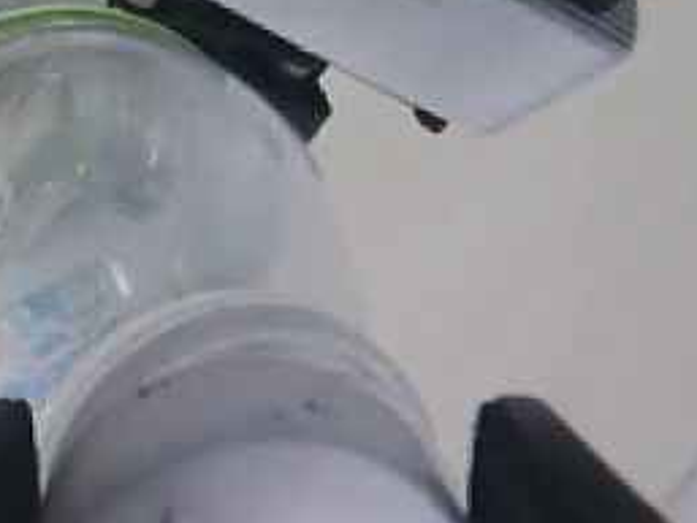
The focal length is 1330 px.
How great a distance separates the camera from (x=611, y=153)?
0.453 meters

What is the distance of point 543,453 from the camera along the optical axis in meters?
0.106

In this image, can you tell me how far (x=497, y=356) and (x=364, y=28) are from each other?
1.031 feet

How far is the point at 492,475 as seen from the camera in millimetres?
116

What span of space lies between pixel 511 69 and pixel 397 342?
0.273 m

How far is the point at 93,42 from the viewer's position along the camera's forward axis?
176 millimetres

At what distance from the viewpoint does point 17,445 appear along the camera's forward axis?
108 millimetres

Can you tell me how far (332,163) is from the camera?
39.1 cm

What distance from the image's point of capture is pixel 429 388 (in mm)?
453

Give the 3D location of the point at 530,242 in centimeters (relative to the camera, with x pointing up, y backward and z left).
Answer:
(0.7, -45.0, -6.0)

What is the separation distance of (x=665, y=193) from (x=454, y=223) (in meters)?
0.091

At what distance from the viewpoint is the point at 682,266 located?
497 mm

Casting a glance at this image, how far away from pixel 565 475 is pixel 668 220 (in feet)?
1.288

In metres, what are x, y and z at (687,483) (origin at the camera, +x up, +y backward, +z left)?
(-0.084, -0.542, -0.130)

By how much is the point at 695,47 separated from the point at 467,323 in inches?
4.72

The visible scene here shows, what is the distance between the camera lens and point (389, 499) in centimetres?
10.1

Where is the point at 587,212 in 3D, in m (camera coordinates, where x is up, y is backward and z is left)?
(0.017, -0.458, -0.080)
